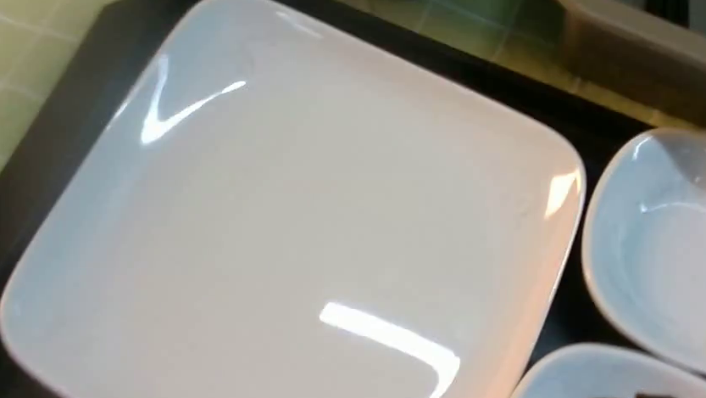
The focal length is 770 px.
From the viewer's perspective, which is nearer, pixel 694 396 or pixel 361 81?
pixel 694 396

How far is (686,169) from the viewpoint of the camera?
0.42 meters

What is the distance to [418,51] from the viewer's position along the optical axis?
44.2 centimetres

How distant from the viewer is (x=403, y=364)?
14.98 inches

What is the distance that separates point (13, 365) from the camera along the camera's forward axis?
37.0 cm

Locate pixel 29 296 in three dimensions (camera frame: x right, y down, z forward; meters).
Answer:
(-0.154, 0.047, 0.366)

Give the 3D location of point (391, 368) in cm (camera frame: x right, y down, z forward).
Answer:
(1.9, 8.5, 37.9)

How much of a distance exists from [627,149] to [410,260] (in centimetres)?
12.6

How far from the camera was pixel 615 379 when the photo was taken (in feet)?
1.22

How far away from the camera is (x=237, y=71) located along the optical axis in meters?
0.43

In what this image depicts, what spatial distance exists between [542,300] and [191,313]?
0.582ft

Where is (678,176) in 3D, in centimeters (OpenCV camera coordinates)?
(17.7, -1.2, 42.3)

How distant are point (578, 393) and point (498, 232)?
0.09 meters

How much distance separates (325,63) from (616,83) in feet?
0.53

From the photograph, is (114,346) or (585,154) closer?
(114,346)

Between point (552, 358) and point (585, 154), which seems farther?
point (585, 154)

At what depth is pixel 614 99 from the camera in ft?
1.48

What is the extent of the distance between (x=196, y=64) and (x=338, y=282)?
142 mm

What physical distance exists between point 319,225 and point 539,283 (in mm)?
118

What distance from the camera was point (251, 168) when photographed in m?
0.41

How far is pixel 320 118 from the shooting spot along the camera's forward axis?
42.7cm
